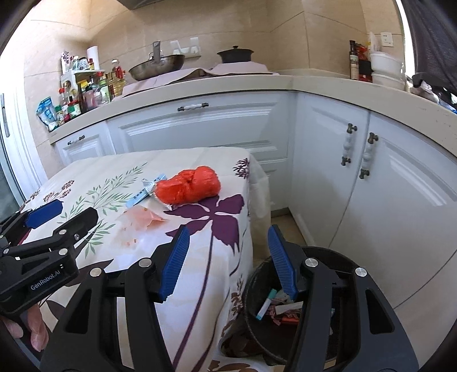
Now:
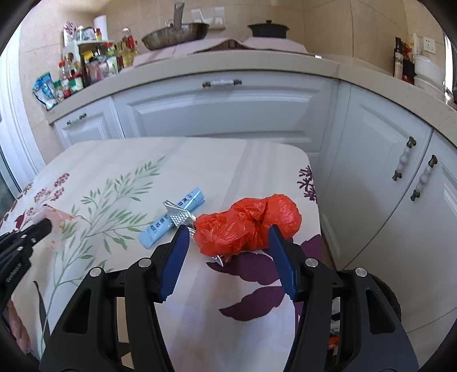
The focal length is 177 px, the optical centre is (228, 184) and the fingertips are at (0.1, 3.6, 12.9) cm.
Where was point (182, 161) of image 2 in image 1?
[158, 164]
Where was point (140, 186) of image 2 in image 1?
[129, 180]
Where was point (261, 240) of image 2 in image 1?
[192, 191]
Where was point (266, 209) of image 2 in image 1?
[194, 173]
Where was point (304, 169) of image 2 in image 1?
[241, 160]
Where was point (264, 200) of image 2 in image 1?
[193, 169]
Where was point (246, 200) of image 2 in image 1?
[184, 170]
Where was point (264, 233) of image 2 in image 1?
[193, 187]
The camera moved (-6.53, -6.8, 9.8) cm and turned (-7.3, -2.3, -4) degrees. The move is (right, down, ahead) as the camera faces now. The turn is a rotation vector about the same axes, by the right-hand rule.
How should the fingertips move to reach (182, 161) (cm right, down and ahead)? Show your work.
In image 1: (158, 164)
Lens distortion: too large to triangulate
Depth by eye ≈ 27.8 cm
Right of the camera ≈ -7.6 cm
Down from the camera ≈ -3.8 cm
From the fingertips = (right, down, depth) − fingertips = (-7.6, -3.8, 27.8) − (0.1, 3.6, 12.9) = (-7.7, -7.4, 14.9) cm
Is that point where the fingertips would close? no
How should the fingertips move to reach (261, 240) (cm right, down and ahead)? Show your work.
In image 1: (192, 191)
Lens distortion: small
Without the rotation = (192, 191) rotated by (7.3, 2.3, 4) degrees = (200, 166)
Disparity in y = 166 − 240 = -74 px
Pixels from centre = 166 − 184 = -18 px
Depth = (focal length × move down − pixels from centre × move ahead) ÷ disparity = (177 × (-6.8) − (-18) × 9.8) ÷ (-74) = (-1203.6 − (-176.4)) ÷ (-74) = -1027.2 ÷ (-74) = 13.9 cm
Right of the camera ≈ 2.6 cm
Down from the camera ≈ 4.6 cm
From the fingertips = (right, down, depth) − fingertips = (2.6, 4.6, 13.9) − (0.1, 3.6, 12.9) = (2.5, 1.0, 1.0) cm
Is that point where the fingertips would close? maybe
